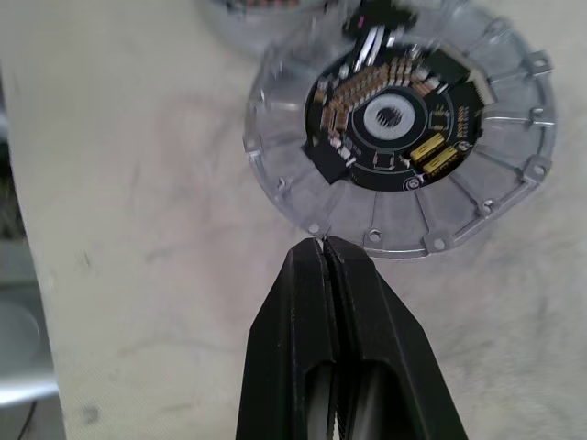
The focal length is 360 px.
whether the spot at pixel (x=136, y=280) is farther from the viewer than the spot @ (x=403, y=124) yes
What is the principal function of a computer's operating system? An operating system manages the computer's hardware resources and provides services to the programs that run on it.
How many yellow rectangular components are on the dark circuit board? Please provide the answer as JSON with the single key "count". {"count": 2}
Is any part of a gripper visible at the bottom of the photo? Yes, part of a black gripper is visible at the bottom of the photo.
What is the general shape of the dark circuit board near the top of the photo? The dark circuit board is roughly circular.
